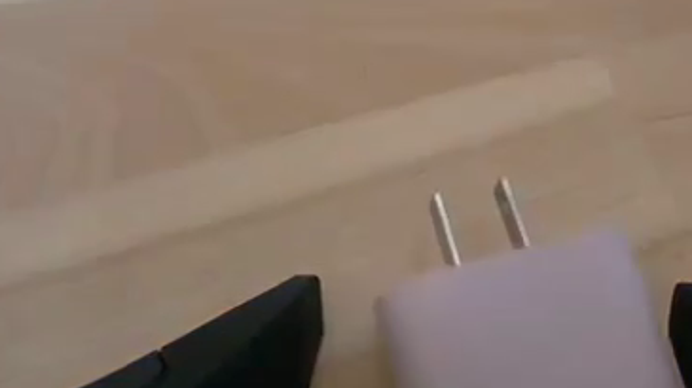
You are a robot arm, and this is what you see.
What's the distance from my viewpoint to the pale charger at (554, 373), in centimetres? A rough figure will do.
8 centimetres.

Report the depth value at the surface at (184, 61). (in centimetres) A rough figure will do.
Estimated at 13 centimetres.

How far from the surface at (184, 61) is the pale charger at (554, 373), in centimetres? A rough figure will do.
It comes to 9 centimetres.

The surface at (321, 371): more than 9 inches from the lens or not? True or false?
False

